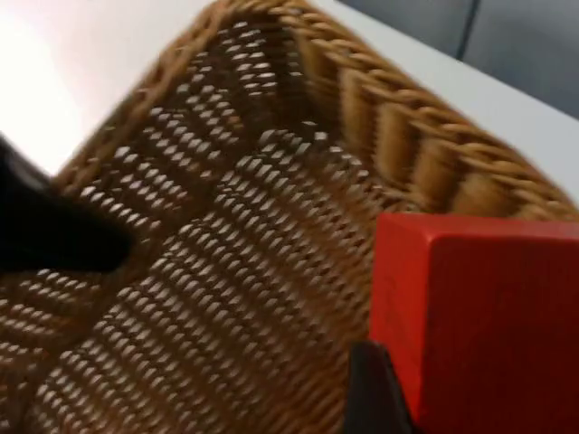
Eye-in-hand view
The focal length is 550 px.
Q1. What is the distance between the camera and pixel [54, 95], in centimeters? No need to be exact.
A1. 42 cm.

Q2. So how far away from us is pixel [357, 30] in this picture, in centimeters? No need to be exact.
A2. 43 cm.

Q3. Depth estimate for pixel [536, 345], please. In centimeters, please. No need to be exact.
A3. 9 cm.

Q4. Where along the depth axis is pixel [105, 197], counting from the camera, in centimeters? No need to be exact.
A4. 28 cm.

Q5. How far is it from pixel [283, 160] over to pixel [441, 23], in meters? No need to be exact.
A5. 0.26 m.

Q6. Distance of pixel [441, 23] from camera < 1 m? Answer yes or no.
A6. Yes.

